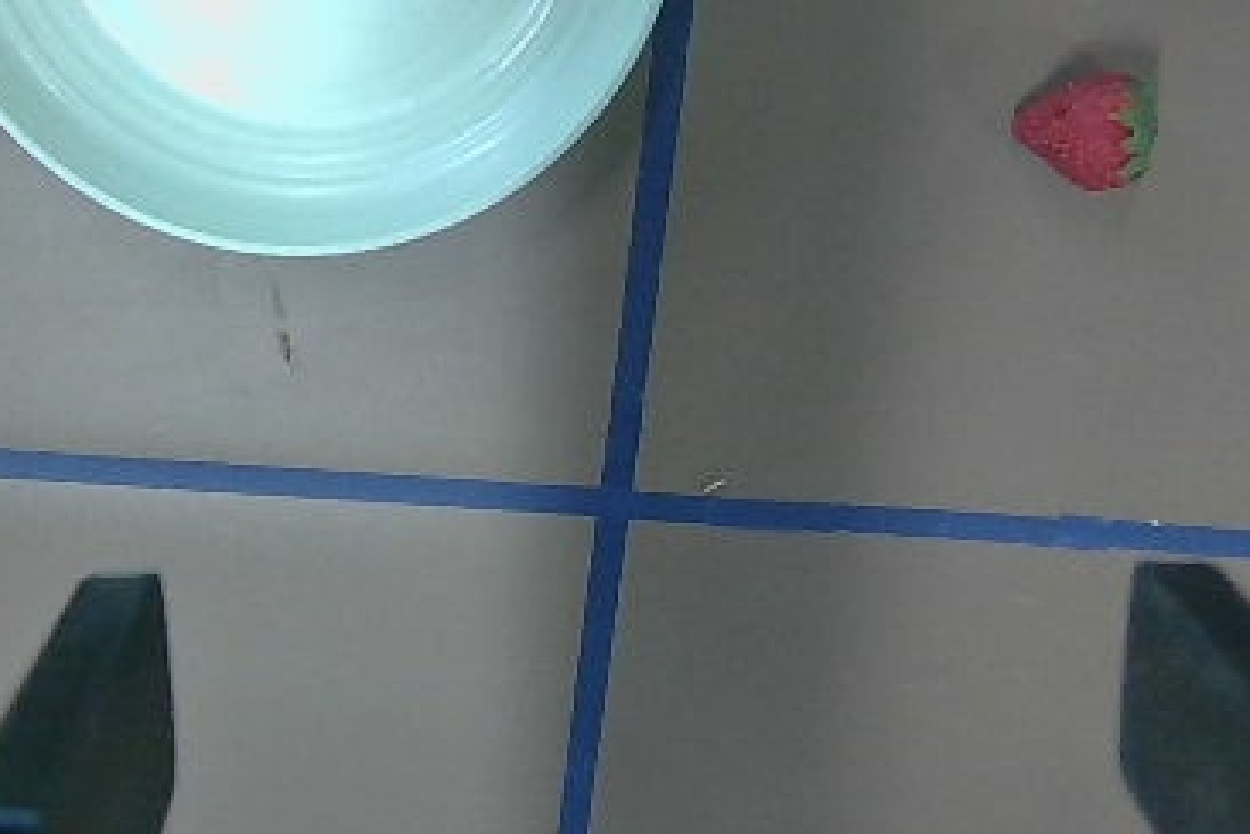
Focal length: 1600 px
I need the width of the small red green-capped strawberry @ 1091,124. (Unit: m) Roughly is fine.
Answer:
0.04 meters
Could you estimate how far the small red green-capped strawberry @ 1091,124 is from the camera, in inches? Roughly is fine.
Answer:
17 inches
